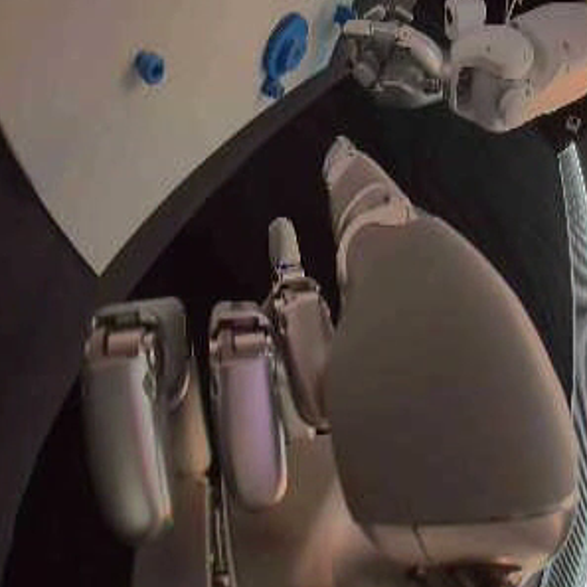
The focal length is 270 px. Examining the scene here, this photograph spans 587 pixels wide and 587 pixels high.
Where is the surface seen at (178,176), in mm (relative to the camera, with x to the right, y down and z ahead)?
(-117, -90, 249)

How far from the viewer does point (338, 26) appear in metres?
0.30

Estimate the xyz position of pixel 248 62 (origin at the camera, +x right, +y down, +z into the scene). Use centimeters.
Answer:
(-5.2, -17.3, 21.8)

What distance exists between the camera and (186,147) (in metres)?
0.23

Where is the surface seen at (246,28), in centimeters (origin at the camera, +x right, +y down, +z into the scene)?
(-5.0, -17.5, 18.2)

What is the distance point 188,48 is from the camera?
0.15 m

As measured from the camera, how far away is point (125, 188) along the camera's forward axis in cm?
19.0

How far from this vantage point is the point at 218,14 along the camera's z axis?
0.15 meters

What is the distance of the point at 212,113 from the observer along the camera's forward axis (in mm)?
229

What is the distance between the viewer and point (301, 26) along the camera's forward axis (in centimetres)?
22.0

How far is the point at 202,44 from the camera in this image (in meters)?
0.16

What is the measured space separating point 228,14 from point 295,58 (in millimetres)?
106

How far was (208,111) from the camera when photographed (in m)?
0.22

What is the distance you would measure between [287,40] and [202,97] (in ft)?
0.32
